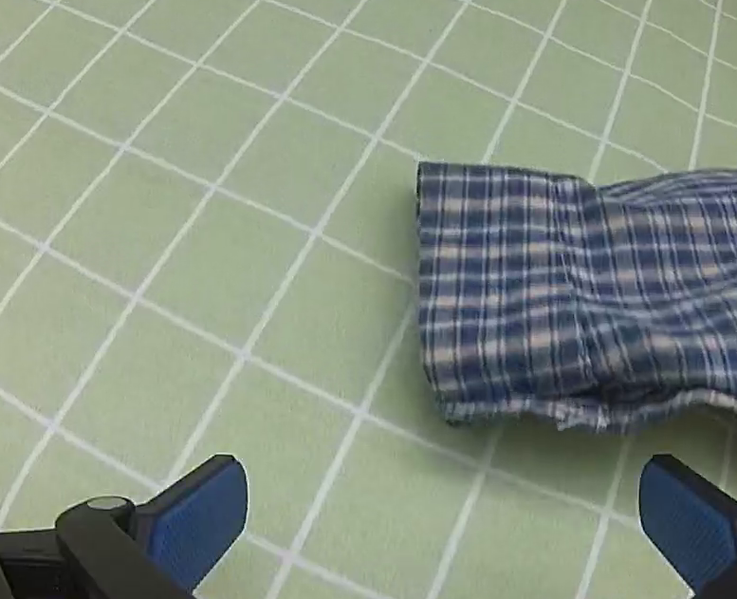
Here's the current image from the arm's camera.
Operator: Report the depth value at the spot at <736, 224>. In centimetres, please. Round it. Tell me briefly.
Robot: Approximately 20 cm.
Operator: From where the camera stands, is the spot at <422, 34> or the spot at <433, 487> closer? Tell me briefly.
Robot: The spot at <433, 487>, it seems.
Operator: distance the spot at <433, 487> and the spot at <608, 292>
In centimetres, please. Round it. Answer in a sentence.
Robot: I get 7 cm.
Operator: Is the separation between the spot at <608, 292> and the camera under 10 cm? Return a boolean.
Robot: False
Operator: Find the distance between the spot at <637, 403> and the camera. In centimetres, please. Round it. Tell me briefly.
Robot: Depth: 18 cm.
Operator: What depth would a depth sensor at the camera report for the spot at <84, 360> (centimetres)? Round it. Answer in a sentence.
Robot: The camera is 20 cm from the spot at <84, 360>.
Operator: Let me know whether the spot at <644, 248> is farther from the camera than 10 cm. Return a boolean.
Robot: True
